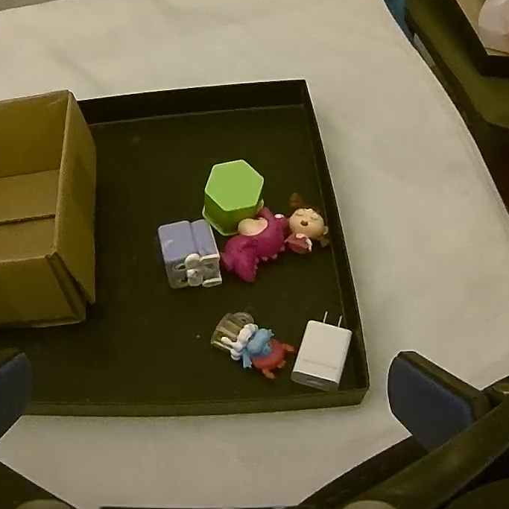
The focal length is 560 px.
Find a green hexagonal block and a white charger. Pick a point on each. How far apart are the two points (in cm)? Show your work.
Green hexagonal block: at (232, 191), depth ~ 46.1 cm
White charger: at (322, 355), depth ~ 39.5 cm
Difference in the image plane ~ 13.8 cm
Depth difference = 46.1 - 39.5 = 6.6 cm
Distance = sqrt(difference in the image plane**2 + depth difference**2) = sqrt(13.8**2 + 6.6**2) = 15.3 cm
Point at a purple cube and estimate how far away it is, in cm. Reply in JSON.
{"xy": [189, 255], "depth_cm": 43.4}
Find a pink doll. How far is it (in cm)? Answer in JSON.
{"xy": [270, 240], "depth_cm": 45.7}
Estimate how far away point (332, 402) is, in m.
0.376
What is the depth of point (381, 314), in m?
0.423
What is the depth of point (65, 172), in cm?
42.9
